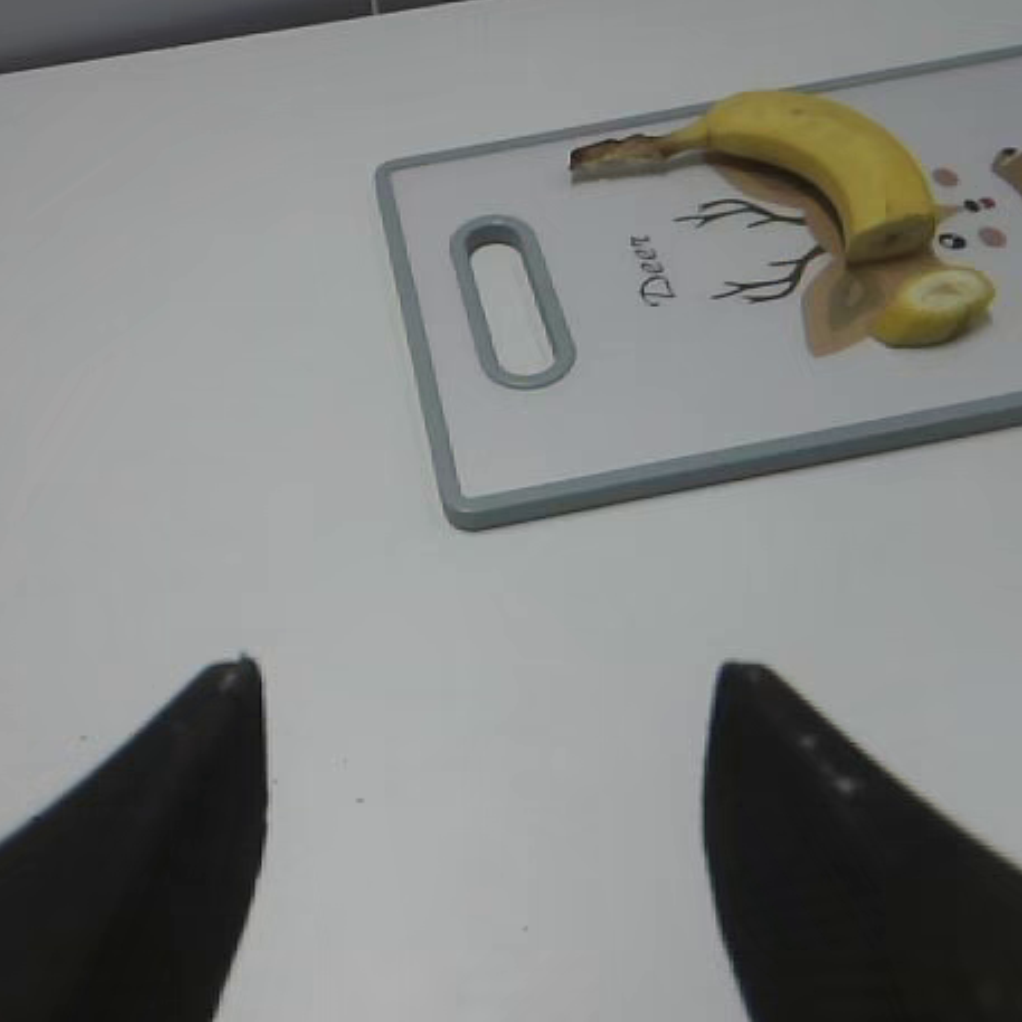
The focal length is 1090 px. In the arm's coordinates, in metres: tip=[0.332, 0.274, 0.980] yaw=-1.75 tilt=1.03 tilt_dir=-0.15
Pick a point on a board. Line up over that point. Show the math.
Board: pixel (636, 475)
Going straight down, the gripper lands: below the picture
Offset right in the picture ≈ 0.049 m
Offset up in the picture ≈ 0.200 m
Picture right, in the arm's axes = (cos(yaw), sin(yaw)) = (cos(-1.75), sin(-1.75)) = (-0.178, -0.984)
Picture up, in the arm's axes = (-sin(yaw), cos(yaw)) = (0.984, -0.178)
Move = offset right * picture right + offset up * picture up = 0.049 * (-0.178, -0.984) + 0.200 * (0.984, -0.178) = (0.188, -0.084) m
Target = tip + move = (0.332, 0.274) + (0.188, -0.084) = (0.520, 0.190) m
Distance to move = sqrt(0.188^2 + (-0.084)^2) = 0.206 m
Lined up already (within 0.02 m)? 0.206 >= 0.02, so no
